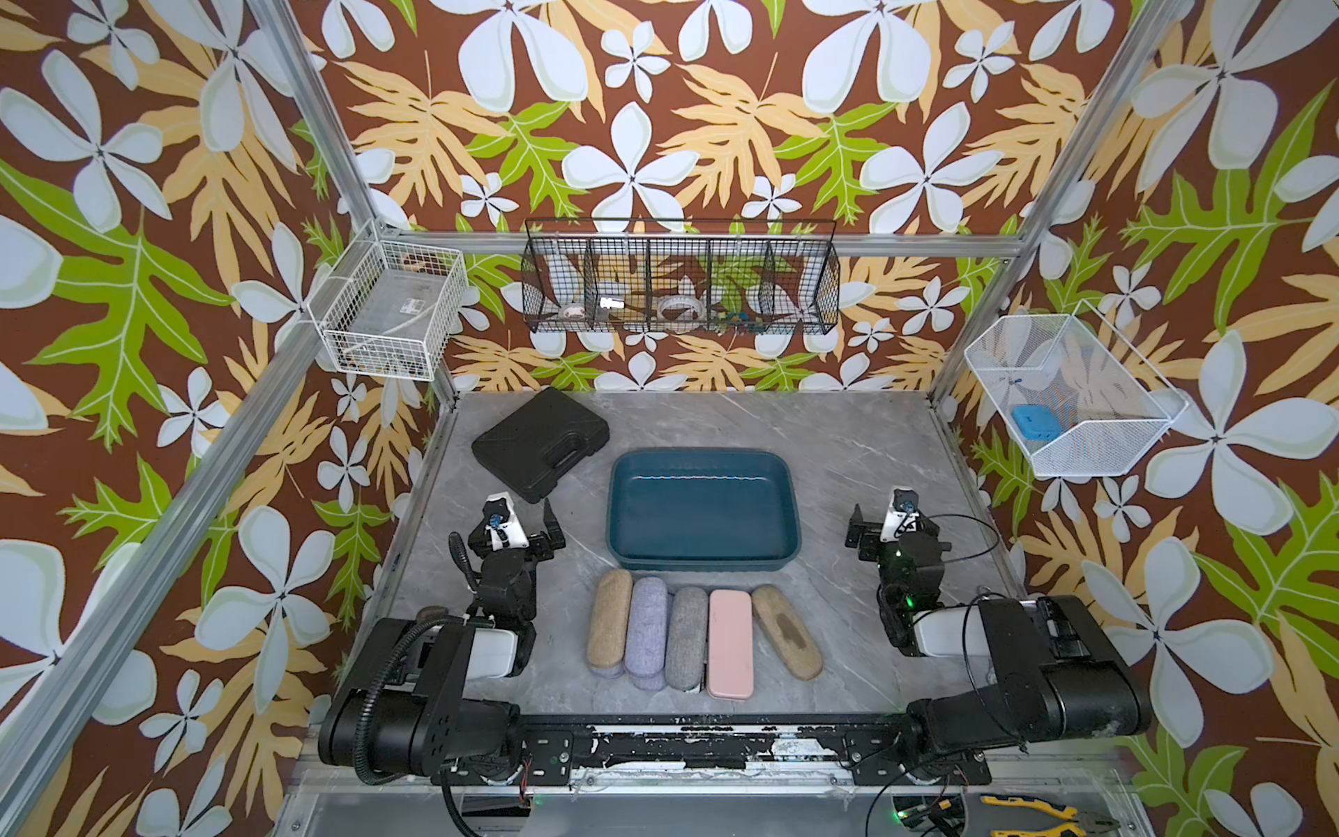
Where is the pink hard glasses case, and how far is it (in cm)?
(731, 610), 83.5 cm
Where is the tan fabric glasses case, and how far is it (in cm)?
(611, 605), 83.8 cm
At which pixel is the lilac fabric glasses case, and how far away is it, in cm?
(645, 643), 79.8 cm
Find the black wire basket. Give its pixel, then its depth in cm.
(591, 275), 97.8 cm
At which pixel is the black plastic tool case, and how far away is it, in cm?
(527, 450), 105.8 cm
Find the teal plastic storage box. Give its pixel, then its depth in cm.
(739, 514), 102.3 cm
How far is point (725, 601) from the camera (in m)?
0.844
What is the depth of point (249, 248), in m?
0.666
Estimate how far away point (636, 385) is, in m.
1.256
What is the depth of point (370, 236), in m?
0.909
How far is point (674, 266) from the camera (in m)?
0.970
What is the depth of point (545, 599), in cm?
91.0
